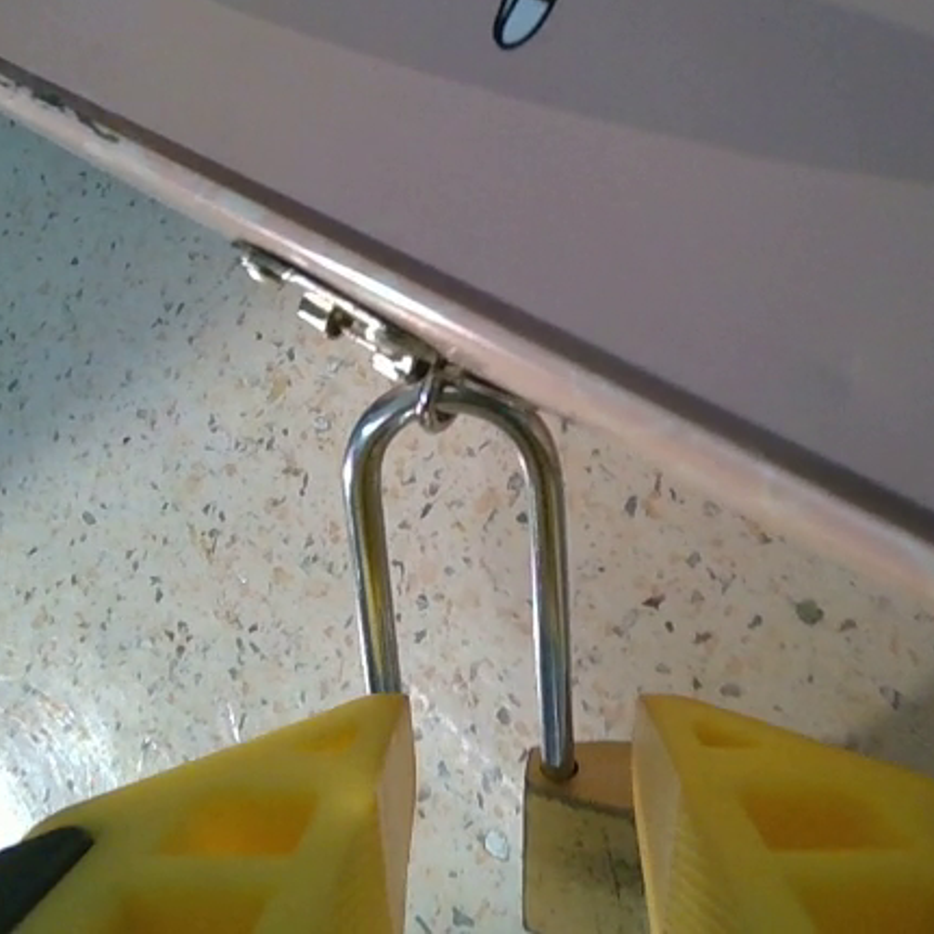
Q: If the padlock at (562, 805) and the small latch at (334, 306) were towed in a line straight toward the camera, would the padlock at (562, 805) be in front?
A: No
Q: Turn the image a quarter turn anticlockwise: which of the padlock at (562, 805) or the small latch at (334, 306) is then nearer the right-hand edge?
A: The padlock
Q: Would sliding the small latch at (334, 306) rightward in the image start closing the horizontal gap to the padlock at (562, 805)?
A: Yes
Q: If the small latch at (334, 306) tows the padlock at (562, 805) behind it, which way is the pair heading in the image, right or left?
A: Left
